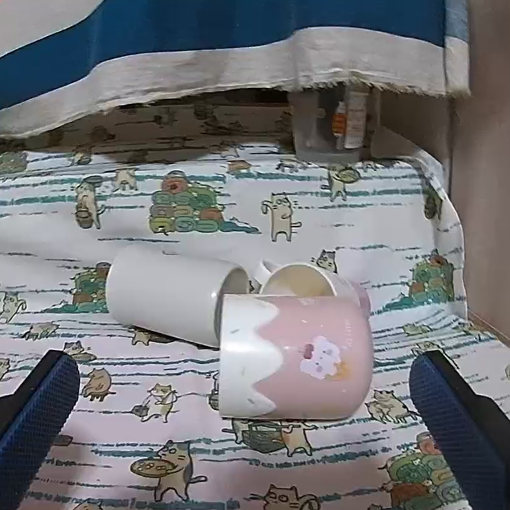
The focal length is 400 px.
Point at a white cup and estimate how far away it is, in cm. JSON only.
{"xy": [154, 290], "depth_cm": 33.3}
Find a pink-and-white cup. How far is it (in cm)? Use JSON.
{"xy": [294, 357], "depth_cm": 21.7}
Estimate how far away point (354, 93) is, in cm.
37.6
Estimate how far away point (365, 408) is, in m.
0.26
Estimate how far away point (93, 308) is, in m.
0.42
